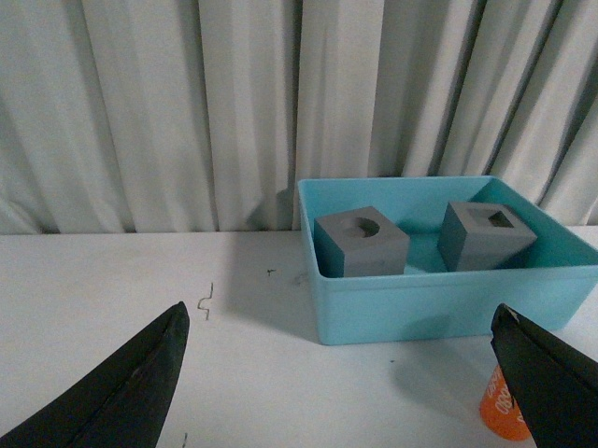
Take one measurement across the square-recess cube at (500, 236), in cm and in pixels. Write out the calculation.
Real span ≈ 12.6 cm
Endpoints: (439, 236), (535, 236)
Span in the image = 535 − 439 = 96 px
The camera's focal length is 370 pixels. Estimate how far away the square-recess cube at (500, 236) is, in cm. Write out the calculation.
Distance = focal length × real span / span in the image = 370 × 12.6 / 96 = 48.6 cm
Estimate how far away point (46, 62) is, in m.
0.465
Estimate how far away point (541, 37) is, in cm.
49.9
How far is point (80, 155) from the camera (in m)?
0.538
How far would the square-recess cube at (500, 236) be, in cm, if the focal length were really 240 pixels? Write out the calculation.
Distance = focal length × real span / span in the image = 240 × 12.6 / 96 = 31.5 cm
